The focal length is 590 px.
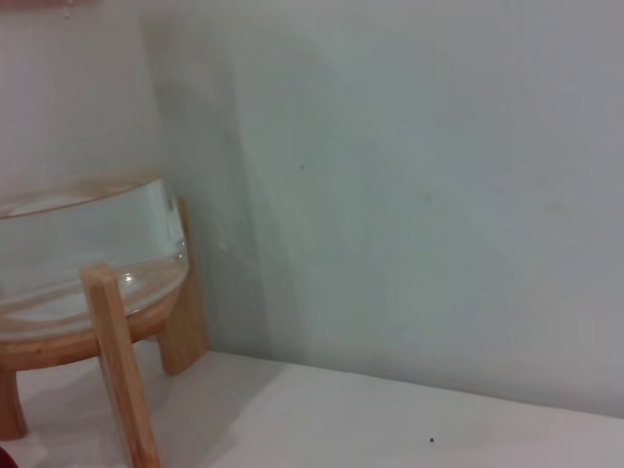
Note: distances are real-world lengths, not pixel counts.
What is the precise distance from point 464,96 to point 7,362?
12.31 inches

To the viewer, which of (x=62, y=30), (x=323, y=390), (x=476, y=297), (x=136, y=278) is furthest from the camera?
(x=323, y=390)

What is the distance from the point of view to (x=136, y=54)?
363 millimetres

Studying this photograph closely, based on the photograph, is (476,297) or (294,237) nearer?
(476,297)

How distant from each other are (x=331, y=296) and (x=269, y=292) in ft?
0.186

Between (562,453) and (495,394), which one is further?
(495,394)

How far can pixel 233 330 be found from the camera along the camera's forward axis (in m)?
0.527

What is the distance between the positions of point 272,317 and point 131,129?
0.207 m

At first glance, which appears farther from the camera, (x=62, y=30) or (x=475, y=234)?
(x=475, y=234)

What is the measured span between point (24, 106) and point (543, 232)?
12.50 inches

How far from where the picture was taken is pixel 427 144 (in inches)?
15.46

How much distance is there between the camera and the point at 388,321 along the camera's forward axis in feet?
1.488

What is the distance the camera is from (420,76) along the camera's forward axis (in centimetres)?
37.9

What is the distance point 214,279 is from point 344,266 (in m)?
0.129

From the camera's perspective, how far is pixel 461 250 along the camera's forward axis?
0.409 m

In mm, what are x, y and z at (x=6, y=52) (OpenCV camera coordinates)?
(-166, -99, 317)

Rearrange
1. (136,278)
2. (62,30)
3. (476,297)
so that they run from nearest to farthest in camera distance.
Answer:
1. (62,30)
2. (136,278)
3. (476,297)

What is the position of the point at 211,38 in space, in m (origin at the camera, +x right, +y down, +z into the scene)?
(-0.079, -0.146, 0.435)

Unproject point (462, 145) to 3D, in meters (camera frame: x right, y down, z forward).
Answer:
(0.093, -0.059, 0.383)

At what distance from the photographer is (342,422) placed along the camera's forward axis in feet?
1.385

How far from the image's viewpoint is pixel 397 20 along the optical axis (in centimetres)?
37.4

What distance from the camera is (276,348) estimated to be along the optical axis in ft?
1.681

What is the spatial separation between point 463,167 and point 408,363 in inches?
6.40
